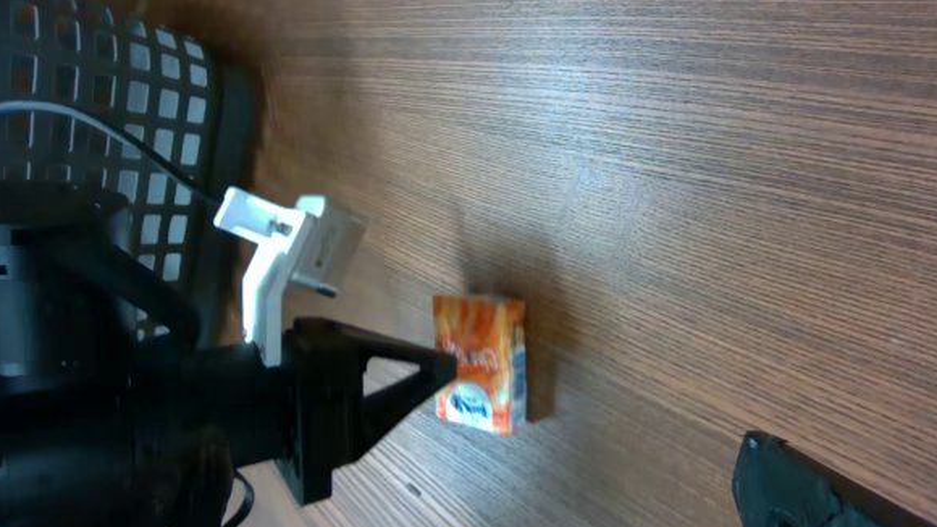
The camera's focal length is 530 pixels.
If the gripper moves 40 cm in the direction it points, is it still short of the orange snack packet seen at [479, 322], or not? no
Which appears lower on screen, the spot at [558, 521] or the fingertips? the spot at [558, 521]
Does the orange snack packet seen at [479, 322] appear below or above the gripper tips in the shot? above
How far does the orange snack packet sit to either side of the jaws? left: 0.3 cm
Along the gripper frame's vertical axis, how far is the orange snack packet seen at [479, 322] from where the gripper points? down: 7.7 cm
